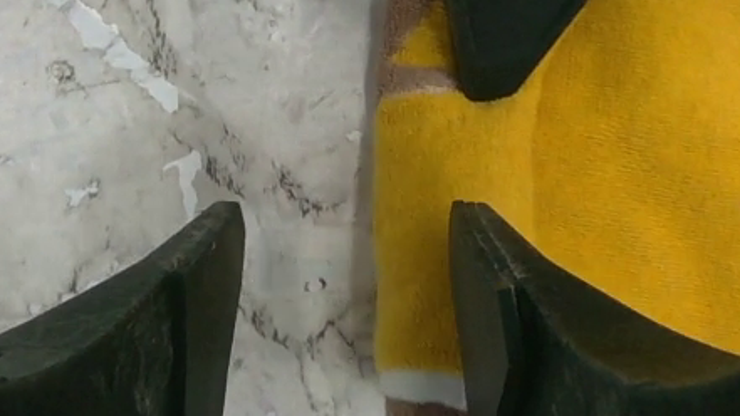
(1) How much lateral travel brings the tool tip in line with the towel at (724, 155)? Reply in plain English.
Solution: Just about 0.101 m to the right.
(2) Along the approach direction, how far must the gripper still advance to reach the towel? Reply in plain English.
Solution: Looks like 0.039 m.
